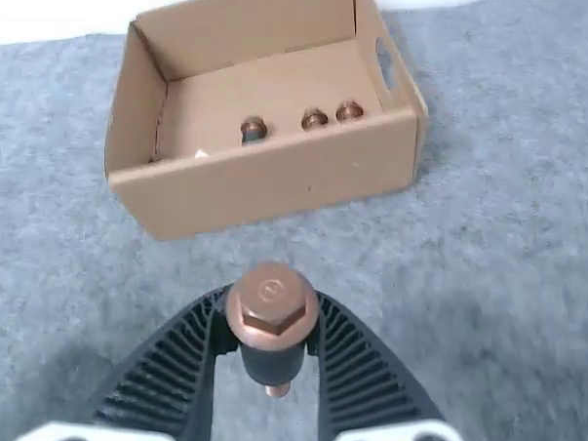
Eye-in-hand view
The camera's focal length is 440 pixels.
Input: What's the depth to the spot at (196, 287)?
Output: approximately 0.286 metres
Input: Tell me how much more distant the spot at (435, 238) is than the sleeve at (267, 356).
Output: approximately 0.161 metres
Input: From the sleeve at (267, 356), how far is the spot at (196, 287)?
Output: approximately 0.180 metres
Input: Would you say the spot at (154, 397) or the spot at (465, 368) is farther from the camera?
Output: the spot at (465, 368)
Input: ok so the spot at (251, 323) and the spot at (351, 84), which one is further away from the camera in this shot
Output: the spot at (351, 84)
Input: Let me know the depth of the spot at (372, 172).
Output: approximately 0.281 metres
